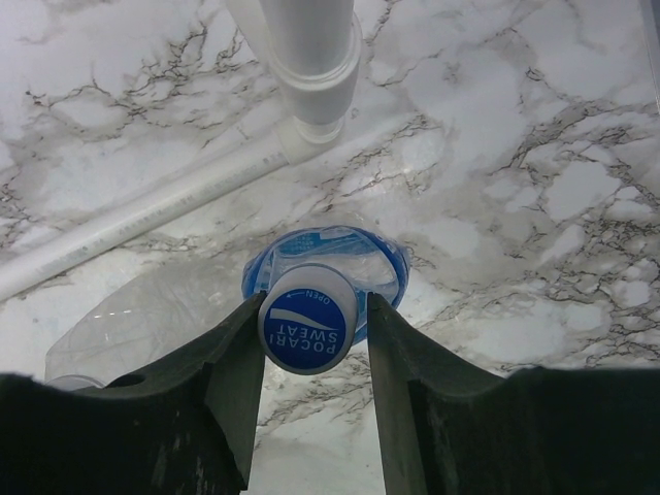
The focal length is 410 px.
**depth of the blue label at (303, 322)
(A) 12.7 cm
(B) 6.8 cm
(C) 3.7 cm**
A

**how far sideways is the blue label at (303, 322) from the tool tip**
0.3 cm left

